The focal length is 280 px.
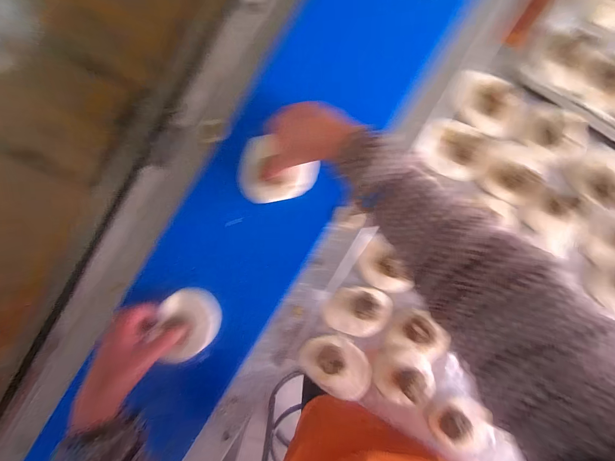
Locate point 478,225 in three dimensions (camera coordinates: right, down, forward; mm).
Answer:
(134, -4, 221)

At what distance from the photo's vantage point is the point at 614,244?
0.430 m

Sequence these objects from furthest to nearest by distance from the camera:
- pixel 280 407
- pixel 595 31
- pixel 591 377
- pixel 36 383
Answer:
1. pixel 280 407
2. pixel 36 383
3. pixel 595 31
4. pixel 591 377

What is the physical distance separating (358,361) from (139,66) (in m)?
1.392

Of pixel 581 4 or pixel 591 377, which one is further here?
pixel 581 4

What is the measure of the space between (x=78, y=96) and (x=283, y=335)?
1.617 m

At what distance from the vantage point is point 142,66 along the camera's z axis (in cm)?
117.8

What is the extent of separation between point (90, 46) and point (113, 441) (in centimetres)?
143.1

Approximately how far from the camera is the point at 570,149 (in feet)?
1.424

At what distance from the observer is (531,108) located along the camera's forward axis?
16.88 inches

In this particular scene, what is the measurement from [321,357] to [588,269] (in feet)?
1.461

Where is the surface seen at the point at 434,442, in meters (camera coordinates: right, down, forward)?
(0.201, 0.336, 0.447)

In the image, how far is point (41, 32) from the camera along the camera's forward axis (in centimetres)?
102.6

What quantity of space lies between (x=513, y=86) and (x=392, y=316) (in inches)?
15.48

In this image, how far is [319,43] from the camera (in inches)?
16.75

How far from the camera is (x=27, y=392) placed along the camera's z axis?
773 millimetres

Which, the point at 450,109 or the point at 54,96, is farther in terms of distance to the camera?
the point at 54,96

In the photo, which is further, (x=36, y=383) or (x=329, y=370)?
(x=36, y=383)

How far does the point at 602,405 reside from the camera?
146 mm

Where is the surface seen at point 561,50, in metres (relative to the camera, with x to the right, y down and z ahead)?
(0.376, -0.267, 0.418)

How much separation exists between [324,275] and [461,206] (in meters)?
0.225

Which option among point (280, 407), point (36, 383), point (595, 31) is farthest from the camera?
point (280, 407)

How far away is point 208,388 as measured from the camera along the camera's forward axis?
43.6 centimetres
